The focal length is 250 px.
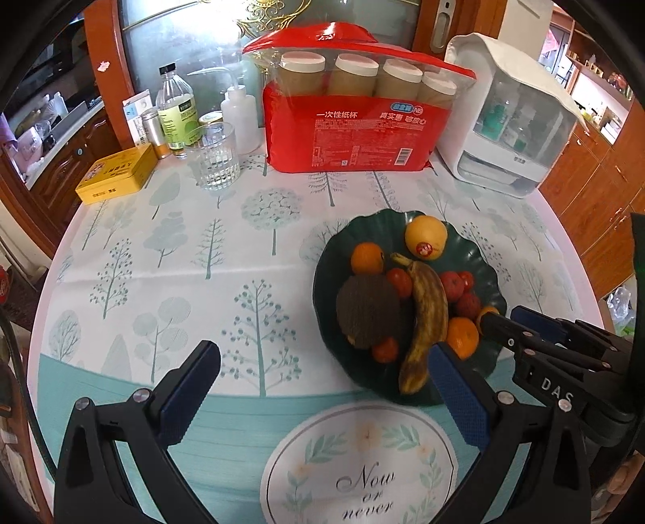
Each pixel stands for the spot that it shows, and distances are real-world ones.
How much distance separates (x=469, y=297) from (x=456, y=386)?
206 mm

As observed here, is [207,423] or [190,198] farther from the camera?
[190,198]

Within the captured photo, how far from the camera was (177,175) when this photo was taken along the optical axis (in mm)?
370

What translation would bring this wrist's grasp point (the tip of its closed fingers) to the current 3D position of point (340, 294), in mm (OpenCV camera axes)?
(18, -16, 93)

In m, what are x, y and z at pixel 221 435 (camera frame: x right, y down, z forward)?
(-0.097, 0.158, 0.190)

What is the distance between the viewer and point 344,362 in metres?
0.212

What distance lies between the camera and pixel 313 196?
0.351m

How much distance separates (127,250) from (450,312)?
446 mm

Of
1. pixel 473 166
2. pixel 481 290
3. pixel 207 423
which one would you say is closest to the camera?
pixel 207 423

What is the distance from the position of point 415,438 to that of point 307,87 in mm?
408

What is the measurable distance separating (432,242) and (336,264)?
0.115m

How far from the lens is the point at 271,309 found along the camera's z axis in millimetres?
261

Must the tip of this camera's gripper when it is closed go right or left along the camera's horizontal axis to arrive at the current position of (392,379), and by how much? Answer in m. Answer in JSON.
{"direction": "right", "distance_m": 0.069}

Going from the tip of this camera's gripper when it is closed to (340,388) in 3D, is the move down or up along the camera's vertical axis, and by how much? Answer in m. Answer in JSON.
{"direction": "down", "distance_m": 0.078}

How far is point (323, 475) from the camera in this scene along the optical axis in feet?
0.582

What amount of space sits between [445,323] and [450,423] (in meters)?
0.114

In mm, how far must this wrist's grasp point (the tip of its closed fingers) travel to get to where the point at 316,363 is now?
119

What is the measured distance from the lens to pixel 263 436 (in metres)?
0.195

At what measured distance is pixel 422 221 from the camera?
27.2 cm

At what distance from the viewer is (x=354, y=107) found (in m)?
0.266

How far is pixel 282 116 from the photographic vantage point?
270mm

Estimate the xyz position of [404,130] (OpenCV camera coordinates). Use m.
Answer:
(0.124, -0.212, 0.310)

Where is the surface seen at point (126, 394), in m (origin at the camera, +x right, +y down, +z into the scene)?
(-0.221, 0.138, 0.192)

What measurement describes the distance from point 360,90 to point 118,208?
44.1 centimetres

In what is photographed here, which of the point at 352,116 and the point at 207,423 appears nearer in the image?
the point at 207,423

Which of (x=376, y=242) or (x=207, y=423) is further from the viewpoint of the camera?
(x=376, y=242)

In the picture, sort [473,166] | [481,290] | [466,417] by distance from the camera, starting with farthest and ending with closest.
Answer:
[473,166] → [481,290] → [466,417]
